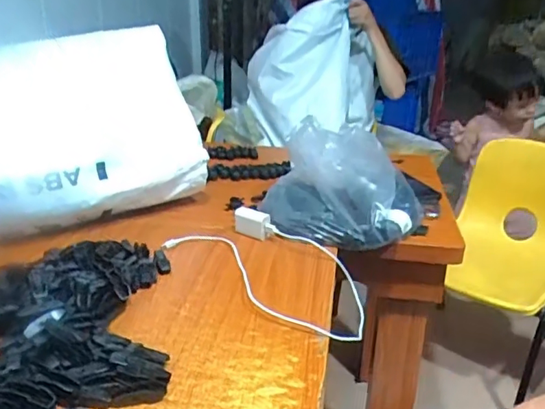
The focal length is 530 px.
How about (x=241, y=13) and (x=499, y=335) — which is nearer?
(x=499, y=335)

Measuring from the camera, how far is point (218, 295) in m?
0.684

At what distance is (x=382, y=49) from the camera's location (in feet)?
5.425

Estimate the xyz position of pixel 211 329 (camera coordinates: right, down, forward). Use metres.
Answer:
(-0.072, 0.146, 0.622)

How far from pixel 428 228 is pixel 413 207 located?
4.6 centimetres

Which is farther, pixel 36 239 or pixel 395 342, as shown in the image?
pixel 395 342

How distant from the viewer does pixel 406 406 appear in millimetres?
1156

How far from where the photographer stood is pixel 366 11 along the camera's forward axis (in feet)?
5.427

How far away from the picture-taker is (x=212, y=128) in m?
1.632

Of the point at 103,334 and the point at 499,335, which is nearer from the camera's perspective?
the point at 103,334

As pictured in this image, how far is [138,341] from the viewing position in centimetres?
59.3

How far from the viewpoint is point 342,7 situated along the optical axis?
160.7 centimetres

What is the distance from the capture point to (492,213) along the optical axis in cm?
155.7

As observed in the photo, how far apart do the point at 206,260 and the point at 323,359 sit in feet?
0.848

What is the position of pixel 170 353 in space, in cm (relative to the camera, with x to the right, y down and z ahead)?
(-11.1, 16.2, 58.0)

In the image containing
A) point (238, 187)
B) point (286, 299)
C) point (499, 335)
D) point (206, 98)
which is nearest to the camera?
point (286, 299)

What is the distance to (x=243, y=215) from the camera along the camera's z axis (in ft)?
2.737

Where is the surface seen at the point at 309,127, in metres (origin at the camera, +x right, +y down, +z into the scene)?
(0.060, -0.124, 0.863)

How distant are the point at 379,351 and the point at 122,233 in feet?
1.841

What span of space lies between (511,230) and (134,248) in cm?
129.6

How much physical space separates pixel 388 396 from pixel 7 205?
83.0cm

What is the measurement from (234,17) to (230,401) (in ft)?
8.439

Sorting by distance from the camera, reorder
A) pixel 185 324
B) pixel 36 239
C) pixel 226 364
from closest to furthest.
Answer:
pixel 226 364
pixel 185 324
pixel 36 239
